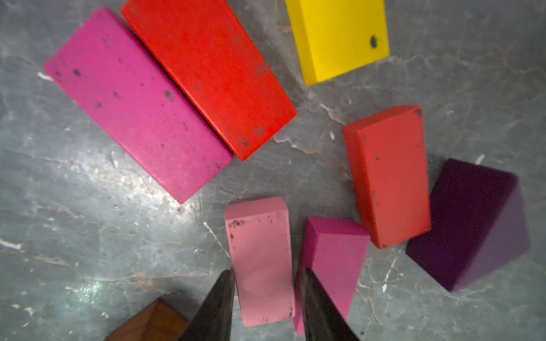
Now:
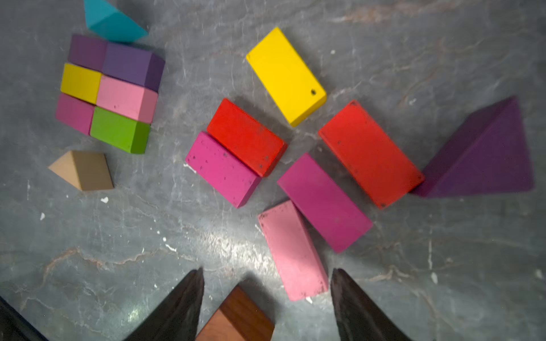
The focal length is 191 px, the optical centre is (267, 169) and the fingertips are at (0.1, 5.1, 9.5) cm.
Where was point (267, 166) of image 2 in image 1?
[255, 144]
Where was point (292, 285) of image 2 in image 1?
[253, 310]
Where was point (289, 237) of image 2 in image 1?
[268, 257]
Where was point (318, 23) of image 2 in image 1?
out of view
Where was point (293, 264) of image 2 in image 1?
[262, 289]
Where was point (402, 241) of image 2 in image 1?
[374, 257]
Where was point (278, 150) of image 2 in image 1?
[282, 122]
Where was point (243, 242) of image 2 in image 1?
[178, 245]
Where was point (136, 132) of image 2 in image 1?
out of view
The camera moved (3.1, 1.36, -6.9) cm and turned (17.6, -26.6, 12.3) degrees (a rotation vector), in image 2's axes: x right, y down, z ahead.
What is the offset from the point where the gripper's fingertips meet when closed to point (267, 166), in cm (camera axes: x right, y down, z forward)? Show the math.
In image 1: (255, 144)
Lens distortion: small
Corrected for the turn = (255, 144) rotated by (-17.6, 26.6, -12.3) degrees = (349, 197)
Parallax in x = 349 - 267 = 82 px
Pixels from centre = 349 - 267 = 82 px
Depth = (focal length * move right - pixels from centre * move ahead) / parallax = (191 * 3.1 - 82 * (-6.9)) / 82 = (592.1 - (-565.8)) / 82 = 1157.9 / 82 = 14.1 cm
Right of the camera = (x - centre x) * depth / focal length = (267 - 267) * 14.1 / 191 = 0.0 cm
Down from the camera = (y - centre y) * depth / focal length = (166 - 169) * 14.1 / 191 = -0.2 cm
From the fingertips = (right, down, depth) - fingertips = (0.0, -0.2, 14.1) - (0.1, 5.1, 9.5) = (-0.1, -5.3, 4.6) cm
Between the fingers? no
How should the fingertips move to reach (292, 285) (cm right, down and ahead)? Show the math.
In image 1: (253, 310)
Lens distortion: small
Corrected for the turn = (253, 310) rotated by (-17.6, 26.6, -12.3) degrees = (420, 457)
Parallax in y = 457 - 285 = 172 px
Pixels from centre = 457 - 169 = 288 px
Depth = (focal length * move down - pixels from centre * move ahead) / parallax = (191 * 1.36 - 288 * (-6.9)) / 172 = (259.76 - (-1987.2)) / 172 = 2246.96 / 172 = 13.1 cm
Right of the camera ≈ 1.7 cm
Down from the camera ≈ 7.4 cm
From the fingertips = (right, down, depth) - fingertips = (1.7, 7.4, 13.1) - (0.1, 5.1, 9.5) = (1.6, 2.3, 3.6) cm
Between the fingers? no
